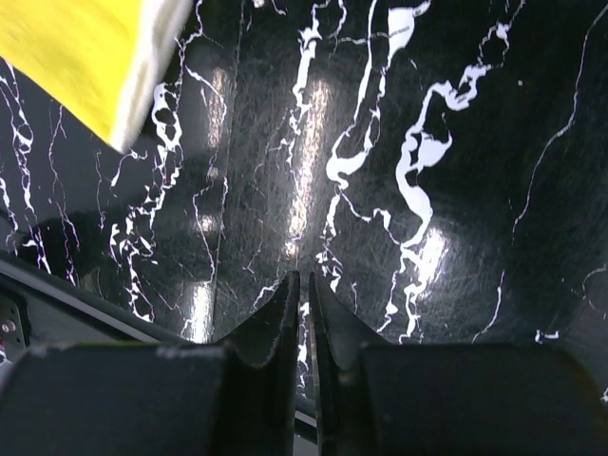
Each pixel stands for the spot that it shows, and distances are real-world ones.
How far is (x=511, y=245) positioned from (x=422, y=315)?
0.215 ft

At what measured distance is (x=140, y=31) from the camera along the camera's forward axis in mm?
222

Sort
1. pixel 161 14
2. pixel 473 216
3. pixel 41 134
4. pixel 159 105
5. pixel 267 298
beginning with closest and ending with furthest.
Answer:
pixel 267 298
pixel 473 216
pixel 161 14
pixel 159 105
pixel 41 134

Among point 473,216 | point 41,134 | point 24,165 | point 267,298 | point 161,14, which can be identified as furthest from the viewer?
point 24,165

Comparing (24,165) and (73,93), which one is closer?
(73,93)

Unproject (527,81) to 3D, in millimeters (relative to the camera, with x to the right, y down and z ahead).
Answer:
(99, -68, 166)

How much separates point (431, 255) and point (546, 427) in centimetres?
18.7

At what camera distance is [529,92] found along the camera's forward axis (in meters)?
0.168

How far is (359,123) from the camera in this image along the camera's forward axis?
0.662 ft

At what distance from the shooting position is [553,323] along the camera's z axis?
19.6 cm

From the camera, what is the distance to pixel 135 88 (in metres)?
0.239

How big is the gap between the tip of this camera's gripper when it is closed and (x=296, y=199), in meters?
0.092

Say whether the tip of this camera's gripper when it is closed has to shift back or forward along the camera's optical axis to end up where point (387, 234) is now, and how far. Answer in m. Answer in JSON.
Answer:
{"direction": "forward", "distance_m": 0.067}

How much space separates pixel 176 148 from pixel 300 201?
97 mm

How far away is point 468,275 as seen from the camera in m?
0.205

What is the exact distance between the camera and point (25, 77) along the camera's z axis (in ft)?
0.954

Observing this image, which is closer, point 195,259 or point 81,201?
point 195,259

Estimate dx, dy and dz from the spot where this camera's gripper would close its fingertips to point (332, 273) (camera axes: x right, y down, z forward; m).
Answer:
(0.017, 0.007, 0.090)

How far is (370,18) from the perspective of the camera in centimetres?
18.3

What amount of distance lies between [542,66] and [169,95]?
0.694ft

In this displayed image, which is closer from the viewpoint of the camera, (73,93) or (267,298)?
(267,298)

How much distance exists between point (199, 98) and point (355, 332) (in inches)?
7.87

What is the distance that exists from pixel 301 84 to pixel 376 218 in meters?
0.087

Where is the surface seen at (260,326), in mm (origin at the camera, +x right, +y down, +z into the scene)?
(-12, 23, 92)

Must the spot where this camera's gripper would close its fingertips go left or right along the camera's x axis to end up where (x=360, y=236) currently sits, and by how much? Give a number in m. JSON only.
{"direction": "right", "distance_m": 0.033}

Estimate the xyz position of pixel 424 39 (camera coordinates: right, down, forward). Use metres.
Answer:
(0.056, -0.092, 0.177)

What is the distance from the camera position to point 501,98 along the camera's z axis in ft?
0.566
